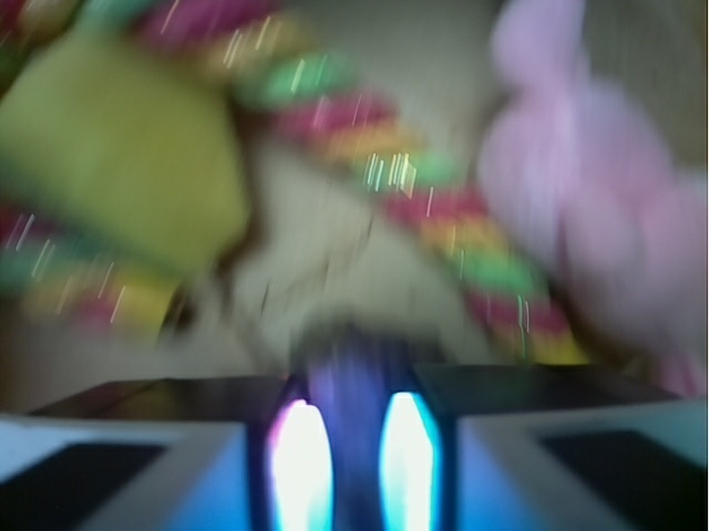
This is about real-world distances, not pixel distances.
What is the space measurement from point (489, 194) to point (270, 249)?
5.5 cm

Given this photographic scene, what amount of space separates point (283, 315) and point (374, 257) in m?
0.029

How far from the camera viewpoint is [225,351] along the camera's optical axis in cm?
9.5

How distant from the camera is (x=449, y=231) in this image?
0.273ft

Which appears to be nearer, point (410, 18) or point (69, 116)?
point (69, 116)

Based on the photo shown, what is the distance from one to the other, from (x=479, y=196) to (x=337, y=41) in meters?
0.061

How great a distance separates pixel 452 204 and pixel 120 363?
97mm

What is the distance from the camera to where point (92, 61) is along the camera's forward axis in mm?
57

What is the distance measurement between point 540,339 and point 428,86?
0.072 meters

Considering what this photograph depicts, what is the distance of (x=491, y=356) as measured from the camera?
91mm

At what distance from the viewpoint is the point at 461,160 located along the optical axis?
0.311 feet

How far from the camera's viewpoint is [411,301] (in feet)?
0.310

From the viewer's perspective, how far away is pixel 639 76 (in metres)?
0.091

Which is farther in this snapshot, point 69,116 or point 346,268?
point 346,268

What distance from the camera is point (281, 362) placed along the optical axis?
3.69 inches

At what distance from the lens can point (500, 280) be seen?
0.267 feet

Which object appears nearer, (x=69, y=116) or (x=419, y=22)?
(x=69, y=116)

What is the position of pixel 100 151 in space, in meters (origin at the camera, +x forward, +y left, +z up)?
(0.059, 0.040, 0.020)

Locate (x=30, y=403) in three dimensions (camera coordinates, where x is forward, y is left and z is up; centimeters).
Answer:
(9.8, 8.9, -3.9)

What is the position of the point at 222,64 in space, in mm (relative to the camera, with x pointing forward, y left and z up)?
(67, 22, 39)
